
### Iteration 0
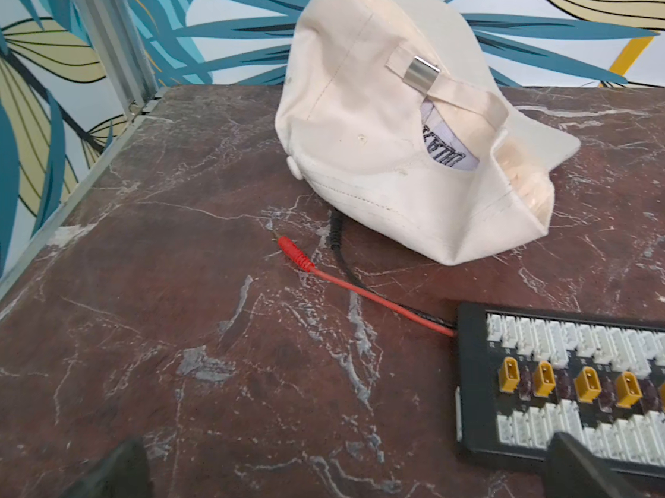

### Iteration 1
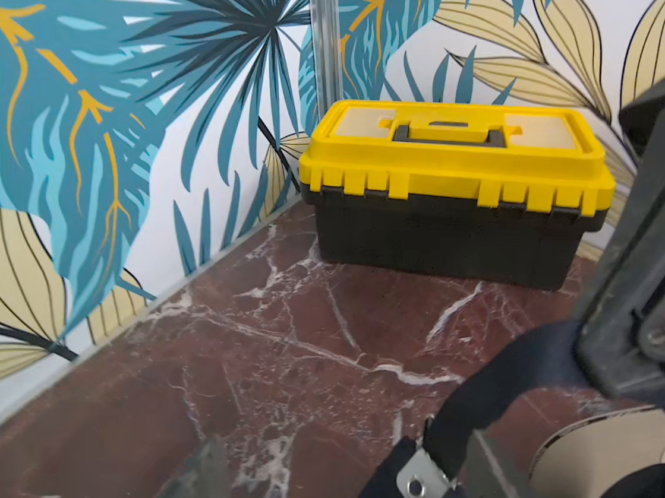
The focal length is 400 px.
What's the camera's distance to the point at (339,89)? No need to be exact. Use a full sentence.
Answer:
From the viewpoint of this photo, the point at (339,89) is 74cm away.
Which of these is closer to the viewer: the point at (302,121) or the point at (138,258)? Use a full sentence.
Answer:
Looking at the point at (302,121) and the point at (138,258), the camera sits closer to the point at (138,258).
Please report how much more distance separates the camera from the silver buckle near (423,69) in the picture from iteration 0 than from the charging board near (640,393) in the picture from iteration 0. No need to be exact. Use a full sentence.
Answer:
Behind the charging board near (640,393) in the picture from iteration 0, at a greater camera distance, sits the silver buckle near (423,69) in the picture from iteration 0, by 11cm.
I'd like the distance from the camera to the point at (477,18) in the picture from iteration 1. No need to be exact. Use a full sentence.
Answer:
The camera is separated from the point at (477,18) in the picture from iteration 1 by 54cm.
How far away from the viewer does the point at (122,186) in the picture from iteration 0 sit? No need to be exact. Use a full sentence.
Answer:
Measured from the camera, the point at (122,186) in the picture from iteration 0 is 32cm away.
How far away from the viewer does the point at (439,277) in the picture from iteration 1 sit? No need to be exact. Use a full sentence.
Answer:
The scene depth at the point at (439,277) in the picture from iteration 1 is 55cm.
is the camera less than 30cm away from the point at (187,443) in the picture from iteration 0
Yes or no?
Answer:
yes
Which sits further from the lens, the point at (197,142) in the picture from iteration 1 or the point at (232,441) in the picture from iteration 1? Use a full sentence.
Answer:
Out of the point at (232,441) in the picture from iteration 1 and the point at (197,142) in the picture from iteration 1, the one further from the camera is the point at (197,142) in the picture from iteration 1.
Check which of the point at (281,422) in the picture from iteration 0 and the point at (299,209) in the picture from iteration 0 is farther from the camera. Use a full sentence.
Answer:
Of the pair the point at (281,422) in the picture from iteration 0 and the point at (299,209) in the picture from iteration 0, the one farther out is the point at (299,209) in the picture from iteration 0.
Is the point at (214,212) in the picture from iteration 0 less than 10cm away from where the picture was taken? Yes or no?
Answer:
no
